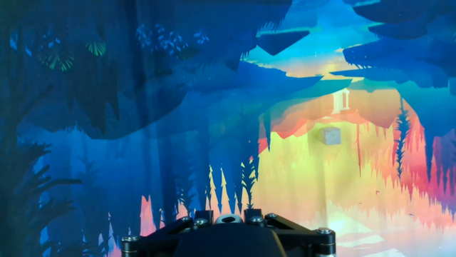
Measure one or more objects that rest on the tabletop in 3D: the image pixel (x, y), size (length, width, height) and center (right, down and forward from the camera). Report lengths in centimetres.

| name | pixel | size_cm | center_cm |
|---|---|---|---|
| gray cube | [330, 135] | [2.6, 2.2, 2.1] | [15.0, 0.9, 47.2] |

